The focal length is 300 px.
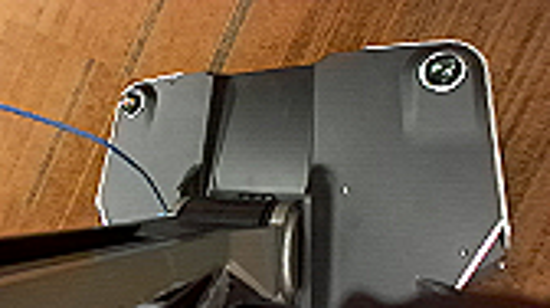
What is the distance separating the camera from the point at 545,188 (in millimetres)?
542

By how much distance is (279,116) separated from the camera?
0.51 meters

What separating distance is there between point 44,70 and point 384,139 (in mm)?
1328

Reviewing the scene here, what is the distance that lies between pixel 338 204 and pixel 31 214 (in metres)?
1.21

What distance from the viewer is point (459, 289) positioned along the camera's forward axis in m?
0.33

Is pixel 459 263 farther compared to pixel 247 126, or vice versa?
pixel 247 126

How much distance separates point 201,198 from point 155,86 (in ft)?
0.99

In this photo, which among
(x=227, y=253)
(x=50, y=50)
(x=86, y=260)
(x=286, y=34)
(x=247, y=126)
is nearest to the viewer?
(x=86, y=260)

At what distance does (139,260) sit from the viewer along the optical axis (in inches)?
6.97

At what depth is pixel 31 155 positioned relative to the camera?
1125 mm

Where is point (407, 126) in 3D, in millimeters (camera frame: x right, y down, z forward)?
(181, -38, 401)

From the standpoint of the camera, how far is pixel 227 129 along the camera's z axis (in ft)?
1.76

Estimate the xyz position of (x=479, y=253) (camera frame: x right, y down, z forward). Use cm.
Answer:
(23.6, 11.5, 33.9)

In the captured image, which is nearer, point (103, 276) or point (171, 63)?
point (103, 276)

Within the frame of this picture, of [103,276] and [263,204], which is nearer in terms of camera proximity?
[103,276]

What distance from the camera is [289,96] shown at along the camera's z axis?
514 millimetres

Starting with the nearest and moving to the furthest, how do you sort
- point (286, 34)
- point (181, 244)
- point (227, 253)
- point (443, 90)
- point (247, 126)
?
point (181, 244) < point (227, 253) < point (443, 90) < point (247, 126) < point (286, 34)

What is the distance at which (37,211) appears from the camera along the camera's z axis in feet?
3.54

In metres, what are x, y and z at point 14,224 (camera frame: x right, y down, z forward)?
(-0.974, 0.265, 1.105)

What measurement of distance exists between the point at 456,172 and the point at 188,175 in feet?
1.29

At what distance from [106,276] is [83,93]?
3.708 feet

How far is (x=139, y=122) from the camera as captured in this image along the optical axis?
0.57 m

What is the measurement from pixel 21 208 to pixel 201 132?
1.05 m
